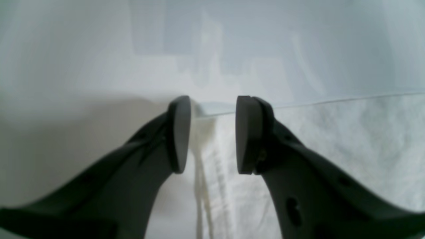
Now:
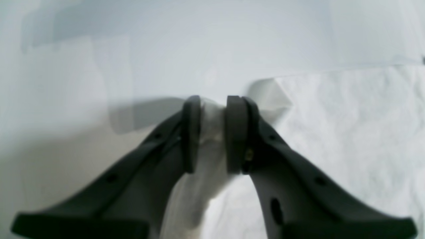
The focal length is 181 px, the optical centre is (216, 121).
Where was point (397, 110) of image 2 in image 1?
out of view
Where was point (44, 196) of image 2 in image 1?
hidden
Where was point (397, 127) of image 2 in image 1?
out of view
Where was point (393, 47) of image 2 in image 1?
out of view
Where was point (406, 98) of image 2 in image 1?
out of view
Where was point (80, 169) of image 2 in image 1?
hidden
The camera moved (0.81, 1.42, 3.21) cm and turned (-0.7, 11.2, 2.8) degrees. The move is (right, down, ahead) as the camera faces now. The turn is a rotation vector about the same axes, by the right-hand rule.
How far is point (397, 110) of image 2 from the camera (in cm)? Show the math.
Match in image 1: out of view, so can't triangulate
Depth ≈ 15.4 cm
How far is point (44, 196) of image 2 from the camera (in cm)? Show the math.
Match in image 1: hidden, so can't triangulate
Depth ≈ 10.7 cm
